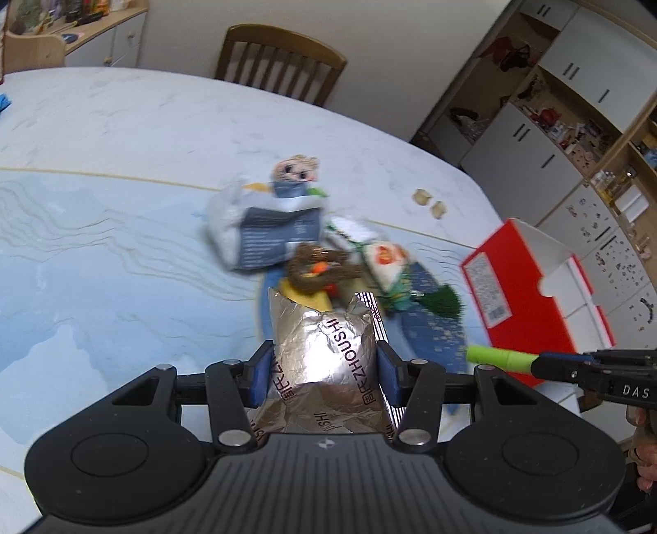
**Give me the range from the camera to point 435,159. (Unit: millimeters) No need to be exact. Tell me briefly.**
Around 648mm.

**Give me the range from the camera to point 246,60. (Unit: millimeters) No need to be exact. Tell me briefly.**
Around 905mm.

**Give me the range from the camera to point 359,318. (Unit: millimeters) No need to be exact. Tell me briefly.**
Around 143mm.

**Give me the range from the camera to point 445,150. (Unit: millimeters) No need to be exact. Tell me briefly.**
Around 2750mm.

